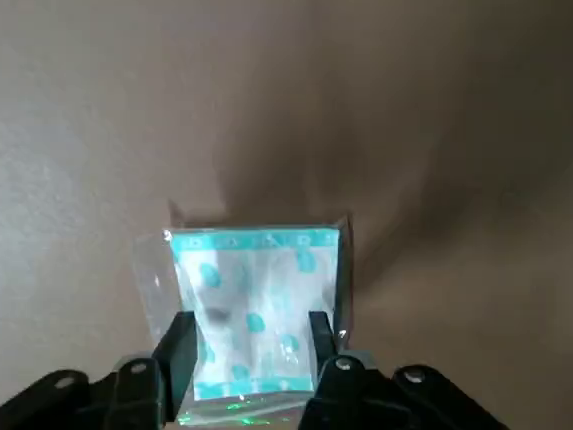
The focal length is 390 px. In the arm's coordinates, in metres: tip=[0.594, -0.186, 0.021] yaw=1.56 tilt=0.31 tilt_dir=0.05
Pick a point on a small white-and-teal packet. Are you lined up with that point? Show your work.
Small white-and-teal packet: pixel (250, 284)
Spot straight below the gripper: (254, 311)
Error right in the picture ≈ -0.001 m
Error up in the picture ≈ 0.013 m
Picture right, in the arm's axes = (cos(yaw), sin(yaw)) = (cos(1.56), sin(1.56)) = (0.011, 1.000)
Picture up, in the arm's axes = (-sin(yaw), cos(yaw)) = (-1.000, 0.011)
Move = error right · picture right + error up · picture up = -0.001 · (0.011, 1.000) + 0.013 · (-1.000, 0.011) = (-0.013, -0.001) m
New position = tip + move = (0.594, -0.186) + (-0.013, -0.001) = (0.581, -0.187) m
Length of the move = √((-0.013)² + (-0.001)²) = 0.013 m
Lined up (within 0.02 m)? 0.013 < 0.02, so yes
